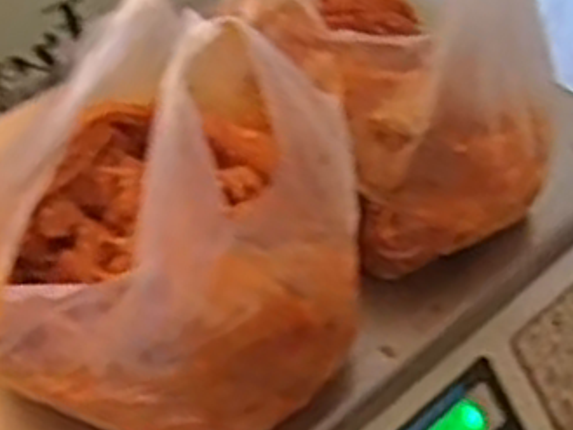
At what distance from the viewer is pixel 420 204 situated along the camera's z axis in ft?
1.625

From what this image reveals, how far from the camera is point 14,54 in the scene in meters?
0.747

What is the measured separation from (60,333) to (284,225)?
8.9 centimetres

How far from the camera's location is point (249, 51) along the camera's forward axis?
423 mm

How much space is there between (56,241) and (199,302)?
8.7 cm

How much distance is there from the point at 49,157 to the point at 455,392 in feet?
0.673

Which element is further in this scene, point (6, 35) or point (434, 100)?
point (6, 35)

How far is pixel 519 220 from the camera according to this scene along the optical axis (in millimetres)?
532

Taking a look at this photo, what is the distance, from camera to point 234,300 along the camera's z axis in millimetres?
426

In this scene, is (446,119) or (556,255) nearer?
(446,119)

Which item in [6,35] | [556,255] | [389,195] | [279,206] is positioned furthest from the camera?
[6,35]

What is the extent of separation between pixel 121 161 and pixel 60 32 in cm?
28.1

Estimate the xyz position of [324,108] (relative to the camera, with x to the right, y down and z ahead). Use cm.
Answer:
(1.4, -4.0, 45.3)

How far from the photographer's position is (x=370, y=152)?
1.654 feet

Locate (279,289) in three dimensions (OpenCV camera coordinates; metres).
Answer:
(-0.002, 0.027, 0.436)

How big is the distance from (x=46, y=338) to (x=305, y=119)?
0.401 feet

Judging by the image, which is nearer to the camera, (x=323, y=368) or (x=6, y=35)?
(x=323, y=368)

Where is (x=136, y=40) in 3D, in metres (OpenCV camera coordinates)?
(-0.053, -0.062, 0.431)

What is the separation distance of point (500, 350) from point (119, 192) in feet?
0.600

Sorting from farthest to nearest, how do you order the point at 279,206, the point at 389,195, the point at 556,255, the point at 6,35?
the point at 6,35, the point at 556,255, the point at 389,195, the point at 279,206

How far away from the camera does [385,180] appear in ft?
1.623

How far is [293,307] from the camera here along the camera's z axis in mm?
439

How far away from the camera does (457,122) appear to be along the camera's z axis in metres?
0.484
